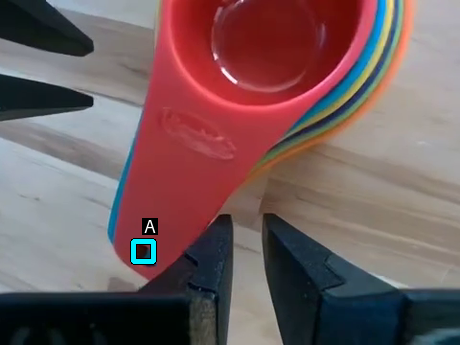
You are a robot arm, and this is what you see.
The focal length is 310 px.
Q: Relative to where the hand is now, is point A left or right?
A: Left
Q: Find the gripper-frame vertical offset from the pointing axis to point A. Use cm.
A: Down: 1.5 cm
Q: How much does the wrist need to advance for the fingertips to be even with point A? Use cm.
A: 0.6 cm
